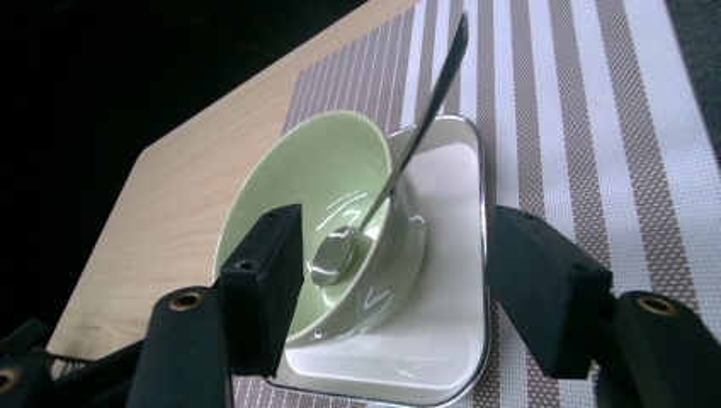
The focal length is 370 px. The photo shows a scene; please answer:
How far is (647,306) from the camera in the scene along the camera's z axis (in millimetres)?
64

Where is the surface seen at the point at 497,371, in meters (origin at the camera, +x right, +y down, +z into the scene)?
(0.059, 0.072, 0.157)

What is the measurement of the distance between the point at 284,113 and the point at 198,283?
195 millimetres

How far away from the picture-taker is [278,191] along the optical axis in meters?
0.23

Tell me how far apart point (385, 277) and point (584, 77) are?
14.7cm

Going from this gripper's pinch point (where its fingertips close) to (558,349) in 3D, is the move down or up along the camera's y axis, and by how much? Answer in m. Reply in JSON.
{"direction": "down", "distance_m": 0.022}

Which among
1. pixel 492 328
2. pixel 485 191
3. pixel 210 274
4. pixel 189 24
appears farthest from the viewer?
pixel 189 24

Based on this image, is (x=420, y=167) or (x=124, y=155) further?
(x=124, y=155)

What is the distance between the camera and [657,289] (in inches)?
5.28

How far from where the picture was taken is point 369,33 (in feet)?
1.16

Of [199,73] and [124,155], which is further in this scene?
[199,73]

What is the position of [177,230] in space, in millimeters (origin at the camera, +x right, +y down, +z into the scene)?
(-222, 32, 449)

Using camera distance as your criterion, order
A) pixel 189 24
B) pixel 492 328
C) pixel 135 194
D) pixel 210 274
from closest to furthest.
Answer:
1. pixel 492 328
2. pixel 210 274
3. pixel 135 194
4. pixel 189 24

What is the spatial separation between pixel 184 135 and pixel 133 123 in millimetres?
907

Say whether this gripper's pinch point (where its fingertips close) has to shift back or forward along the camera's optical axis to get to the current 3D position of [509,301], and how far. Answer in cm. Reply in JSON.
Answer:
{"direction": "back", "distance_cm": 2.3}

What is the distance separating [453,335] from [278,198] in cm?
12.8

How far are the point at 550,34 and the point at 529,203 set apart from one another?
4.29 inches

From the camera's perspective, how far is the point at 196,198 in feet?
1.49

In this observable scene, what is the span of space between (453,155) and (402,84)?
0.09m

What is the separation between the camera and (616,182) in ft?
0.52

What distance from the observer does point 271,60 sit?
5.366 feet

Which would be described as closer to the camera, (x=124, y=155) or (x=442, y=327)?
(x=442, y=327)

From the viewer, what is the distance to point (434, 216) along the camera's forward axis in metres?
0.21

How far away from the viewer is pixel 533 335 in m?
0.08

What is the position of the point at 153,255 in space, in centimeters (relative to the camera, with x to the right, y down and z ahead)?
(-26.0, 6.6, 46.4)

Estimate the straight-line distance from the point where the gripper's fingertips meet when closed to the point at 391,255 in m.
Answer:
0.04

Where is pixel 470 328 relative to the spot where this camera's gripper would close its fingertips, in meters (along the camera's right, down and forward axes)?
(0.042, 0.051, 0.057)
